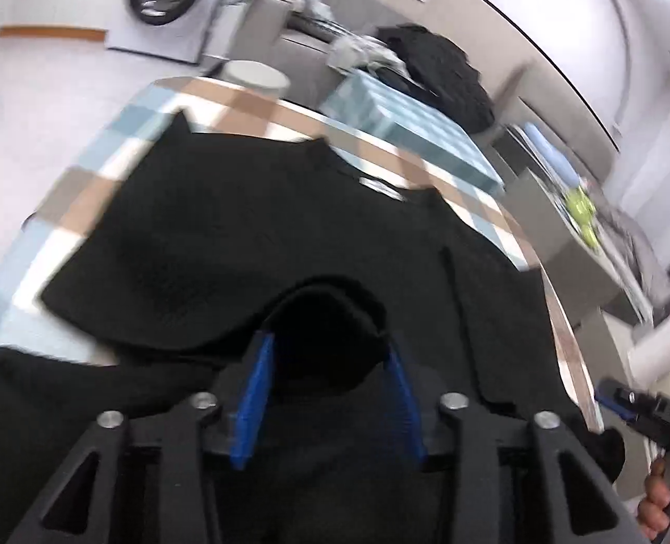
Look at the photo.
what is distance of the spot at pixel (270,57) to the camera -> ~144.2 cm.
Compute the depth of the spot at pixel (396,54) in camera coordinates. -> ~149.9 cm.
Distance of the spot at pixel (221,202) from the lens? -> ~29.5 cm.
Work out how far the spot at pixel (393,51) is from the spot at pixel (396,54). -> ~2.7 cm.
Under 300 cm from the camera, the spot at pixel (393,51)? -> Yes.
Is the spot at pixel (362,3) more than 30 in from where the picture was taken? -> Yes.
